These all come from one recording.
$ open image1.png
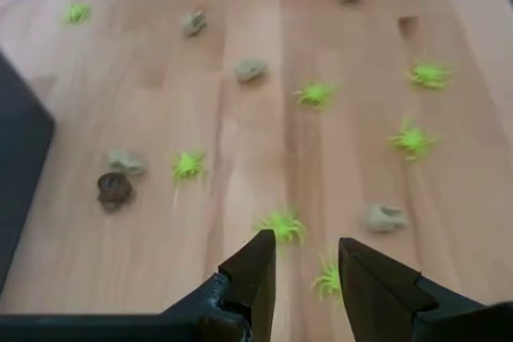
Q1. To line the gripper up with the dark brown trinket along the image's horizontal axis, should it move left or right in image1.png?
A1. Left

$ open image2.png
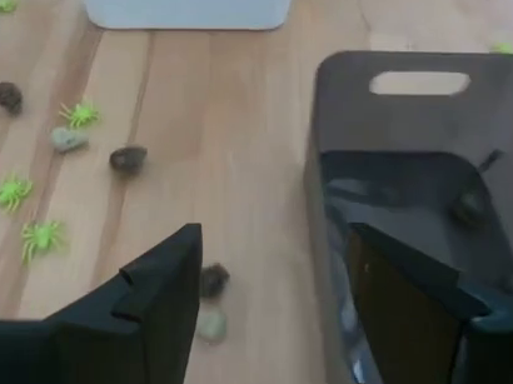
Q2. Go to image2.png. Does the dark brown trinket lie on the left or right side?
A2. Left

